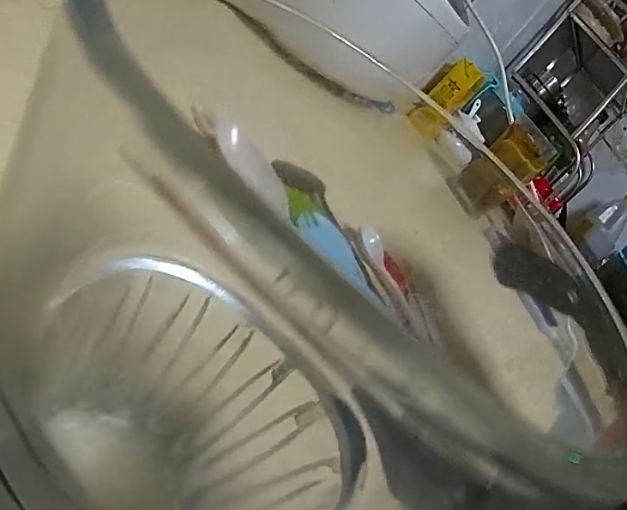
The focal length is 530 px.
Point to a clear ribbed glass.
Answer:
[267,306]

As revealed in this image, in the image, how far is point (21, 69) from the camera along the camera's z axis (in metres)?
0.203

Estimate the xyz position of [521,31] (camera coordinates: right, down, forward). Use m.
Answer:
(0.389, -0.374, 0.825)

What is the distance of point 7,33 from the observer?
21.2 cm

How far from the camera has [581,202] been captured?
1.291 metres

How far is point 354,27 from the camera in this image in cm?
44.6

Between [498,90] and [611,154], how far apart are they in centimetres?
62.5

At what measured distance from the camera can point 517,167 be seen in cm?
57.7

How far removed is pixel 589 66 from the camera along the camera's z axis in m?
1.054

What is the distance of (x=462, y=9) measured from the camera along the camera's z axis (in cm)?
50.8

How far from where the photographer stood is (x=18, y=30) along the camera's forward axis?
22.1 cm

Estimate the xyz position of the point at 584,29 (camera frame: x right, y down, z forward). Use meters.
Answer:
(0.541, -0.397, 0.840)
